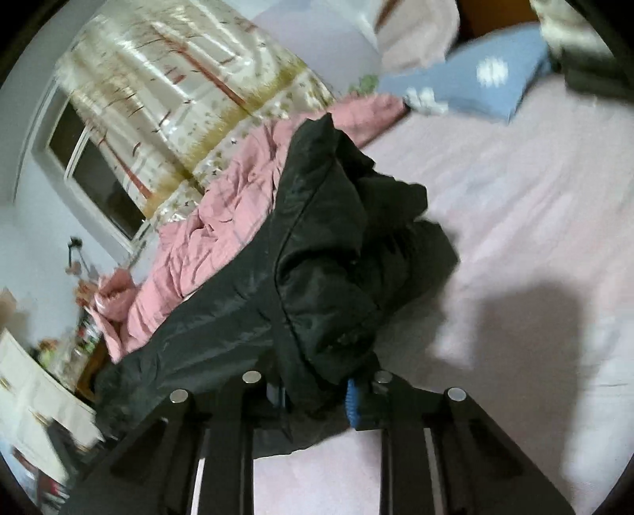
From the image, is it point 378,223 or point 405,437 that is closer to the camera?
point 405,437

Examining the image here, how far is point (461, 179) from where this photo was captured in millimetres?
220

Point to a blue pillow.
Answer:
[487,75]

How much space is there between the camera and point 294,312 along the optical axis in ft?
0.260

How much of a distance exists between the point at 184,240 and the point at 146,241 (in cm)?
97.4

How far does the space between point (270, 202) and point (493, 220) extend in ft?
1.468

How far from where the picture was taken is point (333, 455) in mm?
119

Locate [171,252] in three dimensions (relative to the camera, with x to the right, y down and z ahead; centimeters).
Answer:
(-49.1, -4.9, 72.3)

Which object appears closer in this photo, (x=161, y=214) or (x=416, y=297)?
(x=416, y=297)

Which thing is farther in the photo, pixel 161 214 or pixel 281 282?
pixel 161 214

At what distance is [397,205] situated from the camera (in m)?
0.120

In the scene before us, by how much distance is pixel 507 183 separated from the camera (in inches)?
6.65

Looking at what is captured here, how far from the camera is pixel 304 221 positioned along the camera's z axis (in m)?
0.086

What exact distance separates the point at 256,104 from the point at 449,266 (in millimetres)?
1217

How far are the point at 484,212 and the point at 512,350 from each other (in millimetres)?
126

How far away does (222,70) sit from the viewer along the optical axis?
0.848 metres

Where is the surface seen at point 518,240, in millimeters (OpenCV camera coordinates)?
(148, -20, 131)

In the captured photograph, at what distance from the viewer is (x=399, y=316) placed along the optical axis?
0.168 m
